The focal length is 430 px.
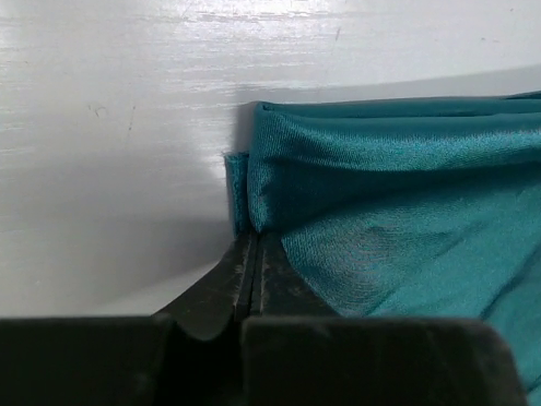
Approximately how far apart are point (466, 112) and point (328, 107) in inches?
2.43

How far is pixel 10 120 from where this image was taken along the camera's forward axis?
0.359 ft

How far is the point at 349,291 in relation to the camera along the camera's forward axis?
187mm

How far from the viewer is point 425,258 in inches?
7.82

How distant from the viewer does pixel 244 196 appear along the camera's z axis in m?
0.14

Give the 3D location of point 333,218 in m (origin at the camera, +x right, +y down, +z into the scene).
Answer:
(0.025, 0.006, 0.165)

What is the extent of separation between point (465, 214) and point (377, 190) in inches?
2.17

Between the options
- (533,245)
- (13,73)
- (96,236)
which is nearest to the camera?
(13,73)

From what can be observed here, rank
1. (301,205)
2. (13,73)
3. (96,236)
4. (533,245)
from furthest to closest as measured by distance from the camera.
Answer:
(533,245), (301,205), (96,236), (13,73)

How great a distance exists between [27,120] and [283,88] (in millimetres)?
74

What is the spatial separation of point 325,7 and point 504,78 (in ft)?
0.30

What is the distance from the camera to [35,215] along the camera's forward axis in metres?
0.12

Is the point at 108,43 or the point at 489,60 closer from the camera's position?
the point at 108,43

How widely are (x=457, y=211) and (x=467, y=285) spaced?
0.05m

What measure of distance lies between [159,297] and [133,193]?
0.130 feet

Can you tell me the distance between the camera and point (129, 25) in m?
0.11

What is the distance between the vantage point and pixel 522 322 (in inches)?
10.24

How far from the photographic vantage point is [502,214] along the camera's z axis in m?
0.21

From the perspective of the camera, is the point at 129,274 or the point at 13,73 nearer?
the point at 13,73

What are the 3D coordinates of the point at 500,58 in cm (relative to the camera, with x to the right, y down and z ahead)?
(9.2, -5.8, 16.8)

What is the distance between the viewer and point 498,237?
215 mm

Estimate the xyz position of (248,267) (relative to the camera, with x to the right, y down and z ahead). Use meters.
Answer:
(-0.005, 0.016, 0.106)

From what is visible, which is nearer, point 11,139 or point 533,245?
point 11,139
